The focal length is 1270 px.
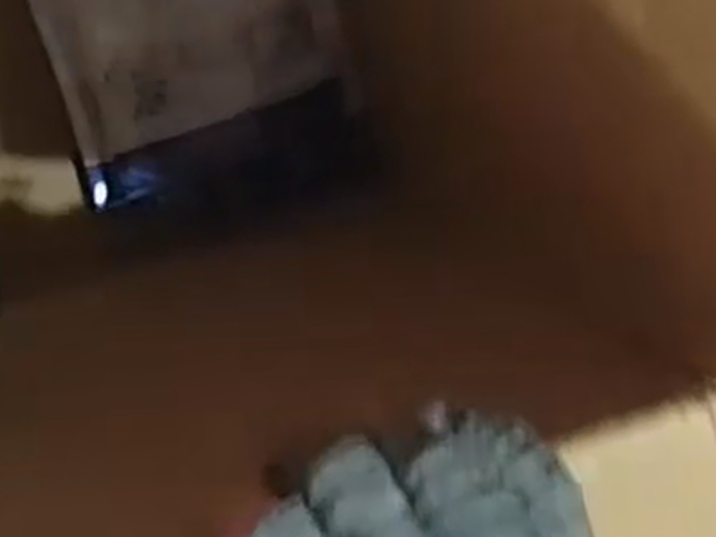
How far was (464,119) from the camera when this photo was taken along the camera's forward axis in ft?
2.433

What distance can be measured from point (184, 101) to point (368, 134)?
11.2 centimetres

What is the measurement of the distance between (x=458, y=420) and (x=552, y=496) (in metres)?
0.030

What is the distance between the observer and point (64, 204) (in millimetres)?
787

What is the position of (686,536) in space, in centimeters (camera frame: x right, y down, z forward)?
(8.6, 7.0, 35.7)

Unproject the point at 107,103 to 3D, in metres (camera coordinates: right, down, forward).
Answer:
(-0.149, -0.098, 0.740)

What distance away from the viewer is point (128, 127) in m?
0.739

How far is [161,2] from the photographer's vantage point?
2.421 ft

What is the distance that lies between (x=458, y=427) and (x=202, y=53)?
1.524ft

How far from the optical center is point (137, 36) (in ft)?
2.412

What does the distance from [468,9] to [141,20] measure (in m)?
0.191

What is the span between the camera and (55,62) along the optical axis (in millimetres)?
756

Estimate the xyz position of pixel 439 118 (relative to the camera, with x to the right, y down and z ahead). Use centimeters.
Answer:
(4.7, -8.9, 75.0)

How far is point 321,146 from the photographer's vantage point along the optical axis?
0.775 metres

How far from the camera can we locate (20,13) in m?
0.762

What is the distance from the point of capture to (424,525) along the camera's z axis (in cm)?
32.0
